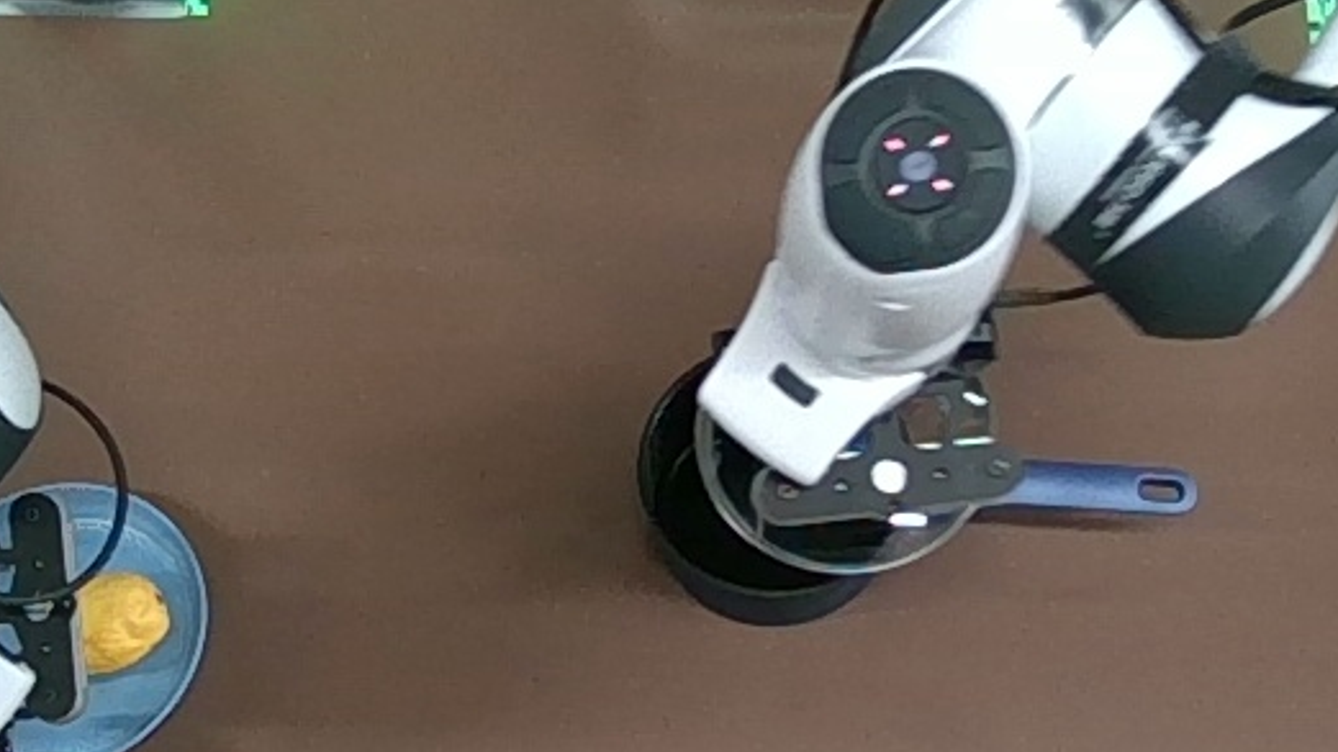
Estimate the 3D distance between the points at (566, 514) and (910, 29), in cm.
56.9
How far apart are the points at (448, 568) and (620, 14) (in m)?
0.444
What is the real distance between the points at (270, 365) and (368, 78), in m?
0.238
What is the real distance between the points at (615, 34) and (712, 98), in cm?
9.1
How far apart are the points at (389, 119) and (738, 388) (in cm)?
63.6
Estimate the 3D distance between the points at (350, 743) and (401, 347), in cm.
28.4
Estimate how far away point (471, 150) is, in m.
1.220
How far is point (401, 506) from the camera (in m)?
1.132
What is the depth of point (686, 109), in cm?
121.7
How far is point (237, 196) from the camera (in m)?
1.206
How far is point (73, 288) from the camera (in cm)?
118.3
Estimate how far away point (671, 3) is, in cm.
124.6
